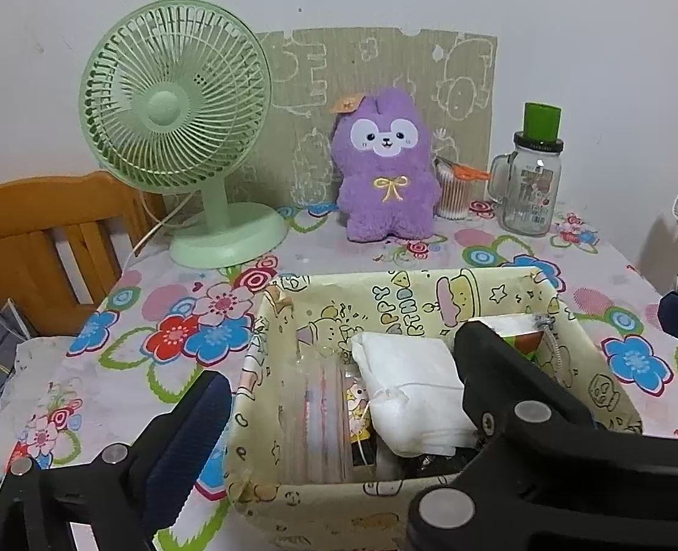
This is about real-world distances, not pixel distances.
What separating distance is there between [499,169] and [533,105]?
0.362 feet

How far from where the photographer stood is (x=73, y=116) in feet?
1.675

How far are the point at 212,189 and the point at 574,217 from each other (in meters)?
0.566

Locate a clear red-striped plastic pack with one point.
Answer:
(321, 418)

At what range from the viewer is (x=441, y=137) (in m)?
0.564

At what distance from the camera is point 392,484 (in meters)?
0.130

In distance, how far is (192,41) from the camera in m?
0.299

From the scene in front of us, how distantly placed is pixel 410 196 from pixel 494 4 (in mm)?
349

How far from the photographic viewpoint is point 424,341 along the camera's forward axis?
0.250 meters

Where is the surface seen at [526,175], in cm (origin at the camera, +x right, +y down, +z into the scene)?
(25.2, -13.6, 45.6)

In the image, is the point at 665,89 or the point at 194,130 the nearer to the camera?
the point at 194,130

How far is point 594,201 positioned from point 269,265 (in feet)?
2.028

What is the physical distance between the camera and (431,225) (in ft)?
1.632

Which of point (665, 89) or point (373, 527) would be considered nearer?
point (373, 527)

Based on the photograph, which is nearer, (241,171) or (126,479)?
(126,479)

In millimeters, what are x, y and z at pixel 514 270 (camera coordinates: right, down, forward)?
(125, -3, 250)

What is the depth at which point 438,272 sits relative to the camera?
252mm

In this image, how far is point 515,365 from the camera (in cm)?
7.8
